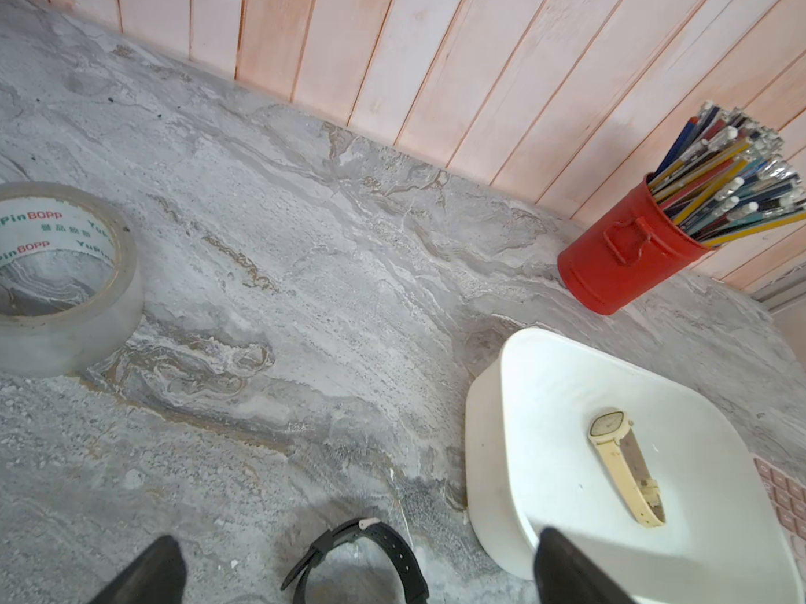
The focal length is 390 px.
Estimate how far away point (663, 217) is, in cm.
35.0
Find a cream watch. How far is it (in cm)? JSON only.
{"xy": [609, 434], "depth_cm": 32.3}
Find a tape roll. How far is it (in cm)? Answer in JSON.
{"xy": [11, 220], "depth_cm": 22.6}
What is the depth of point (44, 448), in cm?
20.6
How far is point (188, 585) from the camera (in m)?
0.201
